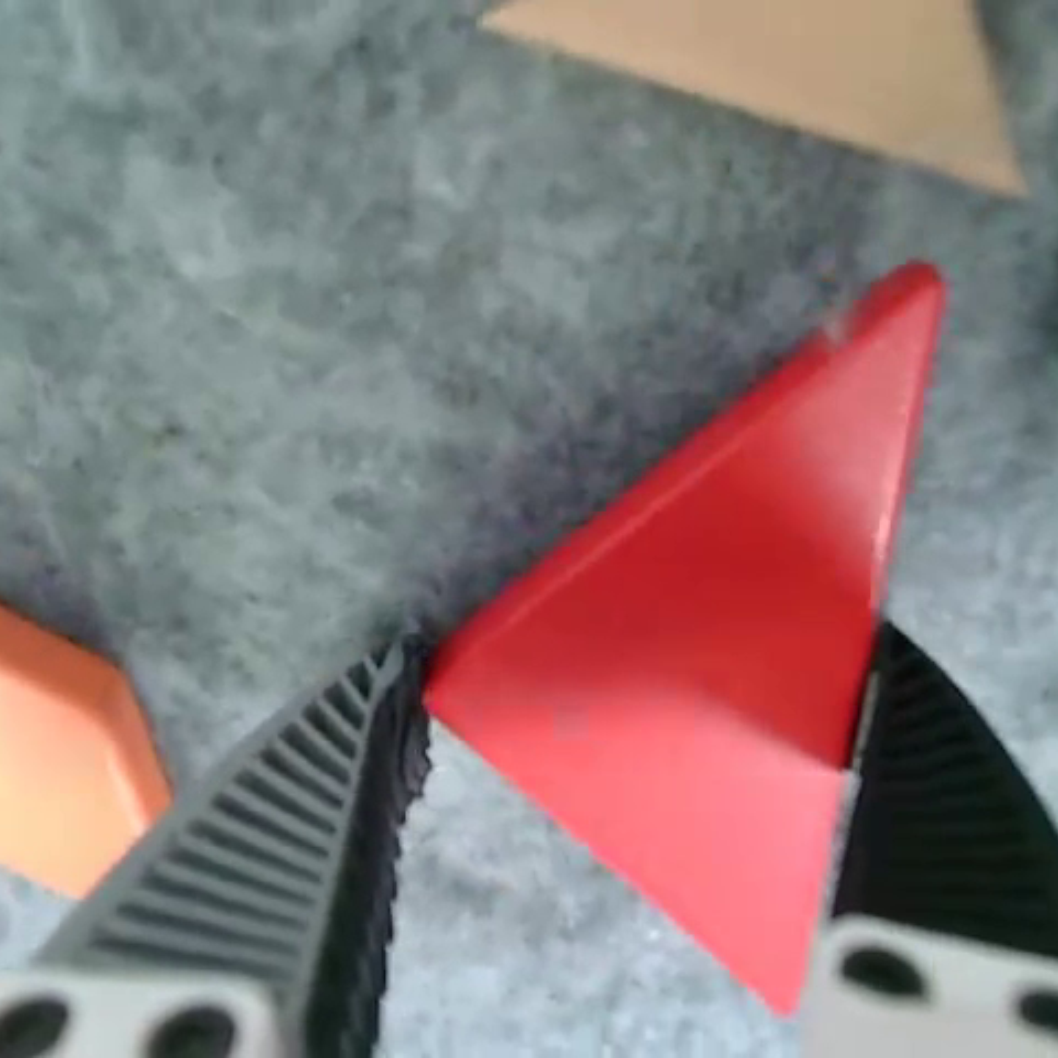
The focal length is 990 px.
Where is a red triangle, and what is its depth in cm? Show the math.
Location: (657, 684)
Edges: (533, 572), (870, 640)
Span in the image = sqrt((870 - 533)^2 + (640 - 572)^2) = 344 px
Physical span: about 3.8 cm
Distance = focal length * physical span / span in the image = 990 * 3.8 / 344 = 10.9 cm
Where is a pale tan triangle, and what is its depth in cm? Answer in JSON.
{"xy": [878, 76], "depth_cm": 9.4}
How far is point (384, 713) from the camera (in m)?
0.107
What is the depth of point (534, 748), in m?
0.119
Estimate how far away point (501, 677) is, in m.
0.116
